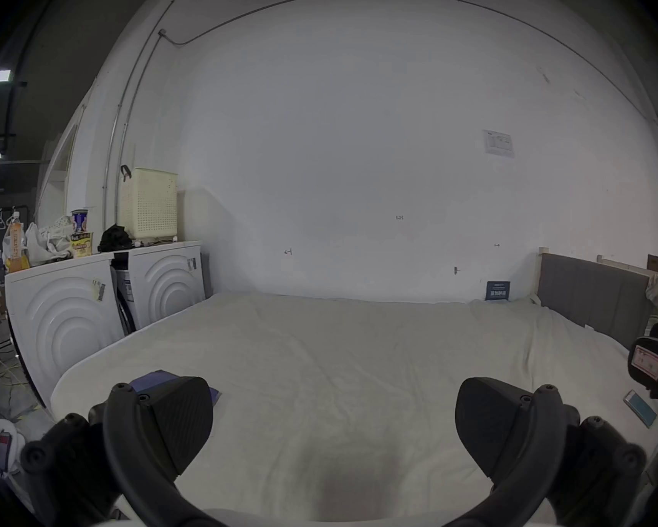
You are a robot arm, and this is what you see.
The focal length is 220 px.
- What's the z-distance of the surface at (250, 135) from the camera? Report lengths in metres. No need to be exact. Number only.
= 1.25
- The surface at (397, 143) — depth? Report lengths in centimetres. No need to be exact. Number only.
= 108
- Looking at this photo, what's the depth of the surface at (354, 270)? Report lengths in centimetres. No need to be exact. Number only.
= 122
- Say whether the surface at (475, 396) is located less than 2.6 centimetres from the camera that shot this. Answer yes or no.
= No.
